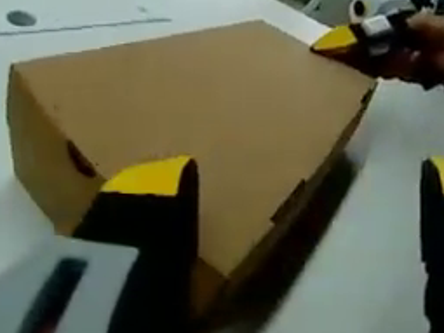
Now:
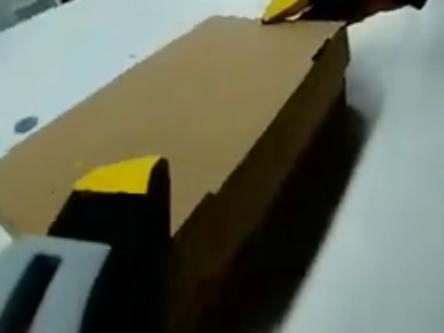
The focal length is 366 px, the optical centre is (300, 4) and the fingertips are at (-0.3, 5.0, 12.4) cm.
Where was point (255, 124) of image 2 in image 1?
[309, 149]
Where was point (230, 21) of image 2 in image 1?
[277, 33]
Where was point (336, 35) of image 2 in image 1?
[373, 89]
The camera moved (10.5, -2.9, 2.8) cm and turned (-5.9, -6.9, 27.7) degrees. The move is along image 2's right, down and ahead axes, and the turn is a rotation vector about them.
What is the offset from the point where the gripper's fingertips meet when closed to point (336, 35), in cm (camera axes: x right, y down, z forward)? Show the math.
In image 1: (373, 89)
Lens distortion: small
Corrected for the turn = (373, 89) rotated by (5.9, 6.9, -27.7) degrees = (441, -1)
Parallax in x = 441 - 336 = 105 px
Pixels from centre = 441 - 300 = 141 px
Depth = (focal length * move right - pixels from centre * move ahead) / parallax = (366 * 10.5 - 141 * 2.8) / 105 = (3843 - 394.8) / 105 = 3448.2 / 105 = 32.8 cm
Right of the camera = (x - centre x) * depth / focal length = (336 - 300) * 32.8 / 366 = 3.2 cm
Down from the camera = (y - centre y) * depth / focal length = (35 - 4) * 32.8 / 366 = 2.8 cm
From the fingertips = (right, down, depth) - fingertips = (3.2, 2.8, 32.8) - (-0.3, 5.0, 12.4) = (3.5, -2.2, 20.4) cm
Is that point where the fingertips would close? no
